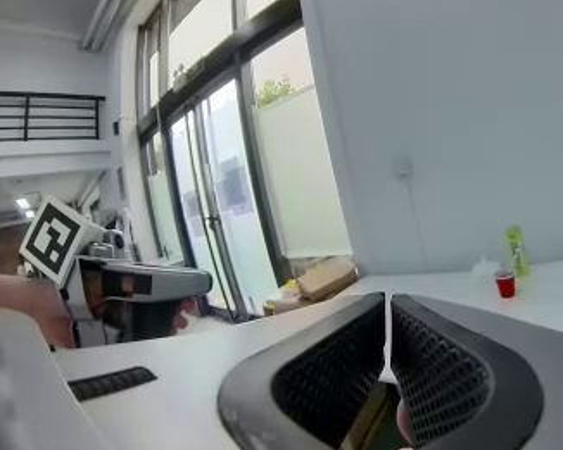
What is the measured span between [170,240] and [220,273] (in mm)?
1094

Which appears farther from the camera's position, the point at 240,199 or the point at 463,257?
the point at 240,199

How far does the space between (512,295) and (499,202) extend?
1.389ft

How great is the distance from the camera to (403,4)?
0.853m

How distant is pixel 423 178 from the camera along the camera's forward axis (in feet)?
3.310

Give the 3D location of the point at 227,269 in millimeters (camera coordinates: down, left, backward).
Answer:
(425, 519, -2671)

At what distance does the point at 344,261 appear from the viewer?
1.426m

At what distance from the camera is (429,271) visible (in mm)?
1097

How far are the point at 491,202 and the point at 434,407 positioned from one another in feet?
3.590

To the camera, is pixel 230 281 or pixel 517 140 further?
pixel 230 281

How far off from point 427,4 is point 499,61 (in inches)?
17.72

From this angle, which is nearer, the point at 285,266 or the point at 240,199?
the point at 285,266

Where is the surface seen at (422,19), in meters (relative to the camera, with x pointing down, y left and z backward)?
(-0.922, -0.563, -0.816)

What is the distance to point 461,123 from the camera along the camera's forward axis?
0.830 meters

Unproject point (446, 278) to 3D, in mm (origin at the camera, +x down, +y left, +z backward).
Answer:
(246, -631, -914)

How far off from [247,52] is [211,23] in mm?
881

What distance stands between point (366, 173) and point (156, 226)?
3.352 meters

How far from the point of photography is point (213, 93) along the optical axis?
95.73 inches

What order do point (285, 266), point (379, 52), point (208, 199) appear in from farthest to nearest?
point (208, 199) > point (285, 266) > point (379, 52)

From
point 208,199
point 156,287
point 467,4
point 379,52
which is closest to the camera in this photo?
point 156,287

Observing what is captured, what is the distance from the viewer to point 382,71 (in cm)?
101.7

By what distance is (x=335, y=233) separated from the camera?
68.77 inches

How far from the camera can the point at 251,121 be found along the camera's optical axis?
2082 millimetres
